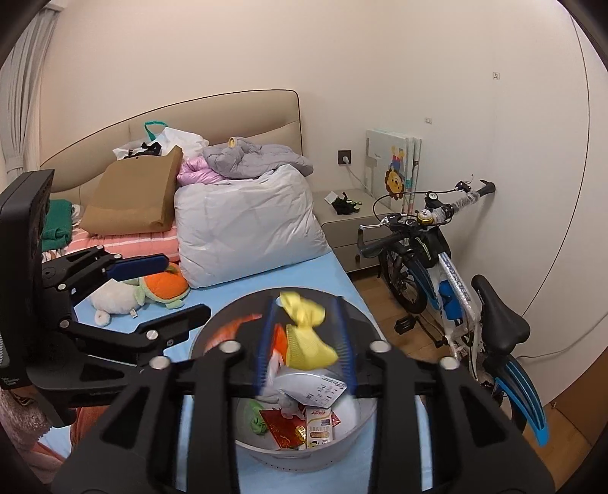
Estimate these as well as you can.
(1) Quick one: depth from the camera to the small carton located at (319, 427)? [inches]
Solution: ~13.1 in
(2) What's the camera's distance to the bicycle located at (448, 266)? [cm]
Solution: ~66.1 cm
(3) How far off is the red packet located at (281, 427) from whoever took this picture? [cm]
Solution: ~33.1 cm
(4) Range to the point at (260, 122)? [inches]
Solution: ~39.9 in
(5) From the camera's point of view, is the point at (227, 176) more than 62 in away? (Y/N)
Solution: N
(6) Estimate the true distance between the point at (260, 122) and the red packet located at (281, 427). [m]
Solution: ~1.163 m
